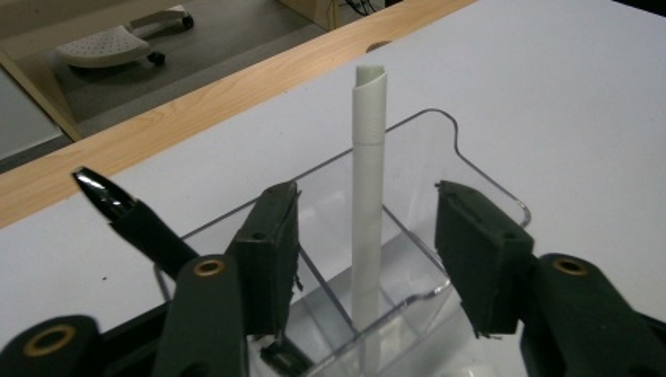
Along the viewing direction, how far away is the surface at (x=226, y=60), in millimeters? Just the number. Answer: 1559
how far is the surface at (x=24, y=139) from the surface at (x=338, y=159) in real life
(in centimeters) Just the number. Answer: 142.7
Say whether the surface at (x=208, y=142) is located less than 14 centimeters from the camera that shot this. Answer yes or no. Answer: no
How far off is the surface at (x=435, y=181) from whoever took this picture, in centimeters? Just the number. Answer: 16.7
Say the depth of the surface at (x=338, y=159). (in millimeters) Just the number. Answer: 138
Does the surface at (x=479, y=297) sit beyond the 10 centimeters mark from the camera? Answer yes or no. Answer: no
